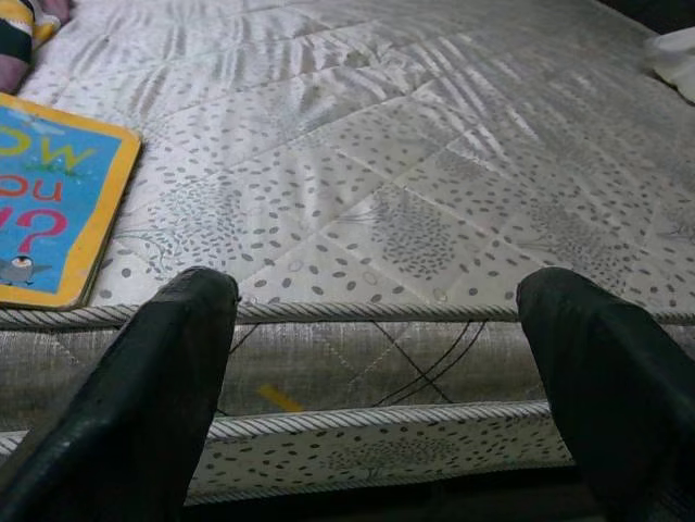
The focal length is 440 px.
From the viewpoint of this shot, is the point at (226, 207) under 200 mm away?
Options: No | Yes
No
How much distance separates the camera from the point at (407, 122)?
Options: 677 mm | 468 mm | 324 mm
468 mm
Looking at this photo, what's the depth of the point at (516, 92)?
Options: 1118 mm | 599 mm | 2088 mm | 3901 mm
599 mm
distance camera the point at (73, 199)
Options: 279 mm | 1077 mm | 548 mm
279 mm
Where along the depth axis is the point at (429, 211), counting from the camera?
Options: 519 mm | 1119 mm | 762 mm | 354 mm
354 mm
